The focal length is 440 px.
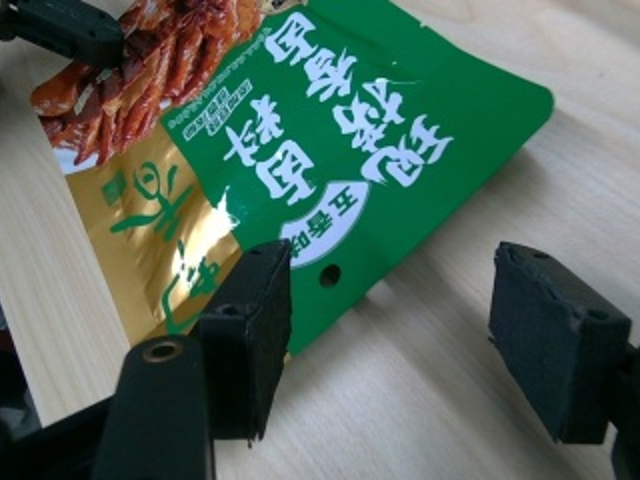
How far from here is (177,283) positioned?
17.1cm

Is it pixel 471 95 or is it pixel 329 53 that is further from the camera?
pixel 329 53

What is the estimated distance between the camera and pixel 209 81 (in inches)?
7.64

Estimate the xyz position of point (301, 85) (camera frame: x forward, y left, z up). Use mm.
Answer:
(168, 7, 60)

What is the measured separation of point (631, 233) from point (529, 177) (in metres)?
0.03

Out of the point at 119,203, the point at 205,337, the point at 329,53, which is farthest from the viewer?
the point at 119,203

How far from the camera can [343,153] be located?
15.3 centimetres

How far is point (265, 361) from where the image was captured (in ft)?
0.25

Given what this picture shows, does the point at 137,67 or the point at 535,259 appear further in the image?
the point at 137,67

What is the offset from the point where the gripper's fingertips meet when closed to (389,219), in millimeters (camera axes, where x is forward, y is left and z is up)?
(23, -5, 13)

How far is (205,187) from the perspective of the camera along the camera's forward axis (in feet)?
0.58

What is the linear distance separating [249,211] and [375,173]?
50 millimetres

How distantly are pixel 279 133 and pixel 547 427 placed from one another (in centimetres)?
13.2

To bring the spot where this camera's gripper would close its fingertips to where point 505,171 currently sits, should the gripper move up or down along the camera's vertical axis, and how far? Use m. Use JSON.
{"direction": "up", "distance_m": 0.029}

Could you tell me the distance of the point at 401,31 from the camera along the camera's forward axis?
16.1 centimetres

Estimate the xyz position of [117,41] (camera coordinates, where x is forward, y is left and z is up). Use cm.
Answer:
(21.6, 9.8, 9.6)

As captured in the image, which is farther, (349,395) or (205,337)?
(349,395)

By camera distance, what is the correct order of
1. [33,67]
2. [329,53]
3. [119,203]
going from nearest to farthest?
1. [329,53]
2. [119,203]
3. [33,67]

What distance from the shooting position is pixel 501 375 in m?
0.12

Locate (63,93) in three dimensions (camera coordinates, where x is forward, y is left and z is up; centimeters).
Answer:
(24.4, 13.9, 8.0)

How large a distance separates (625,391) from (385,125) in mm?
109

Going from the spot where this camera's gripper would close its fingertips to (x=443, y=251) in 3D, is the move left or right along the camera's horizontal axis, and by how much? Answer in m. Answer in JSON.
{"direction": "right", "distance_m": 0.023}

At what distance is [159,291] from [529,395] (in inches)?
5.52

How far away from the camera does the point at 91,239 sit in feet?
0.68

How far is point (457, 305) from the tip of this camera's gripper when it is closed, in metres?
0.04

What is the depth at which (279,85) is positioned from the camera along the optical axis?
0.17 metres

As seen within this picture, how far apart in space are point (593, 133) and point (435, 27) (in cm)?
7.5
